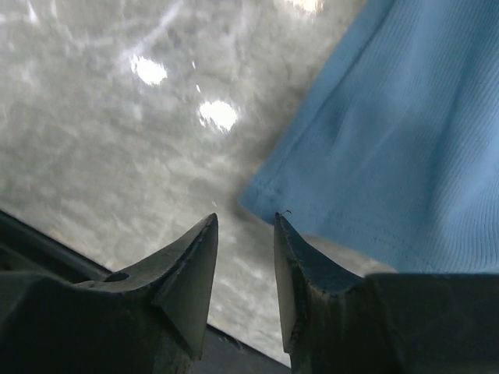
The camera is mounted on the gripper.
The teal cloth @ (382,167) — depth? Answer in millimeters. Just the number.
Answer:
148
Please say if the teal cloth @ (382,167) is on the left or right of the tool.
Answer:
right
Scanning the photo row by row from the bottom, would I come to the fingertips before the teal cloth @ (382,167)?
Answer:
yes
